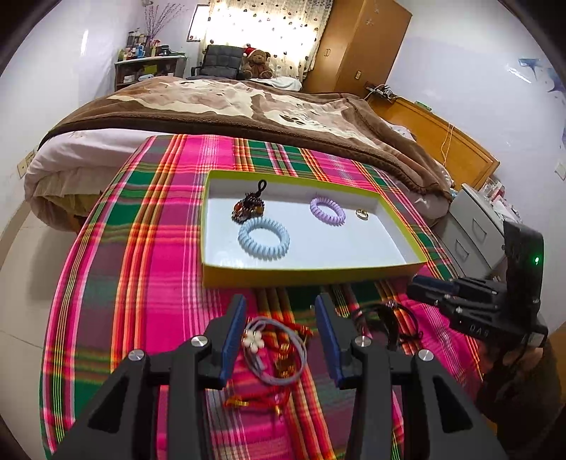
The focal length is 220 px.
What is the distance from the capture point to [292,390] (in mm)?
140

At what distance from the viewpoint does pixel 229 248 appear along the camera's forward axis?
217 millimetres

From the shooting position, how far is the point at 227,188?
0.894 feet

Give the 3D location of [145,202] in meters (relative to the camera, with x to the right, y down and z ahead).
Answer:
(-0.165, -0.050, 0.227)

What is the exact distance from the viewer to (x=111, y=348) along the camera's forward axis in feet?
0.380

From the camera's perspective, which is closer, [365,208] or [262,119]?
[365,208]

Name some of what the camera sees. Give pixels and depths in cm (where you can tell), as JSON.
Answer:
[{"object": "blue spiral bracelet", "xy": [264, 239]}, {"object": "dark beaded bracelet", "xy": [248, 207]}, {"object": "purple spiral bracelet", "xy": [327, 211]}, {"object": "plaid cloth", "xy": [149, 248], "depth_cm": 18.8}, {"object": "flower charm", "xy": [253, 341], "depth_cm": 14.4}, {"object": "small gold ring", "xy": [362, 213]}]

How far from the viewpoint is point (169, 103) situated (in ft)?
2.048

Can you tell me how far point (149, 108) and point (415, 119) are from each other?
1.781 m

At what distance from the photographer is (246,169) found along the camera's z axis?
1.100ft

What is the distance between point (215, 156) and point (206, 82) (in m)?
1.372

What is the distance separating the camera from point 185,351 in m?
0.069

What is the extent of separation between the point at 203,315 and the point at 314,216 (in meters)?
0.193

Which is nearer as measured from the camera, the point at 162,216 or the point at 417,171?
the point at 162,216

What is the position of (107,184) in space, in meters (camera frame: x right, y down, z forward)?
(-0.453, -0.157, 0.424)

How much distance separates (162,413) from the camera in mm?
99

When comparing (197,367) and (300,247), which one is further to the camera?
(300,247)

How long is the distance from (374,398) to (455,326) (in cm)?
15.4
